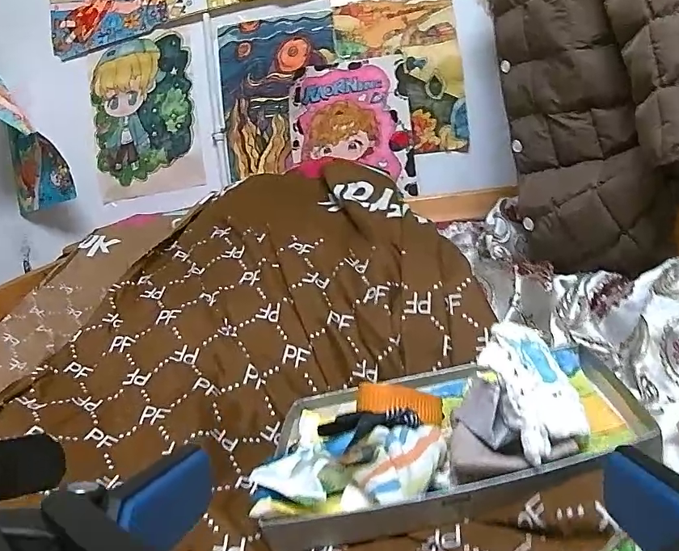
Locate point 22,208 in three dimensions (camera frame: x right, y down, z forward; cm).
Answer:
(-75.3, -17.2, 128.3)

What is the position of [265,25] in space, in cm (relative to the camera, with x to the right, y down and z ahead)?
(-17.1, -54.0, 122.3)

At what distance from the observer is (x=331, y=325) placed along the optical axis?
77.6cm

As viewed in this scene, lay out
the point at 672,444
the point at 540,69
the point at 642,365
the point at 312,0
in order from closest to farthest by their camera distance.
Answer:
the point at 672,444
the point at 642,365
the point at 540,69
the point at 312,0

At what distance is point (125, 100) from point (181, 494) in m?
1.301

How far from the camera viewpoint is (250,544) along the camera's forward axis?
0.477 m

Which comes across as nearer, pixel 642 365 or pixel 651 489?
pixel 651 489

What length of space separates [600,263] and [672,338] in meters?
0.242

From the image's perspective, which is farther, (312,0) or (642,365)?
(312,0)

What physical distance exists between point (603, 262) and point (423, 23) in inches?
27.50

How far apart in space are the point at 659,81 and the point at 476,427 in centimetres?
50.4

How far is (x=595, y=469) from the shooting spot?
0.434 metres

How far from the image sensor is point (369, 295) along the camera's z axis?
2.626 feet

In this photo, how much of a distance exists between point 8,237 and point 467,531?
50.75 inches

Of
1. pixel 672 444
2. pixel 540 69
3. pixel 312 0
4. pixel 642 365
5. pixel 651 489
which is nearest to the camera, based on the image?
pixel 651 489

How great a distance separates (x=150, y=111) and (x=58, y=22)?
34.9 centimetres

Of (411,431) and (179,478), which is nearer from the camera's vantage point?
(179,478)

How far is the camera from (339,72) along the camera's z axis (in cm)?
123.9

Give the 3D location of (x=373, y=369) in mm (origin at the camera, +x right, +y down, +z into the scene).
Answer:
(40, 113, 722)

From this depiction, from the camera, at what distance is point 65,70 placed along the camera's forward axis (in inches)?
48.99

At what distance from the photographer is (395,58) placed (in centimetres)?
123.0

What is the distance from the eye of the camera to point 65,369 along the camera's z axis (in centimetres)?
75.3

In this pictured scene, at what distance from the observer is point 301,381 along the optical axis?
2.382 ft
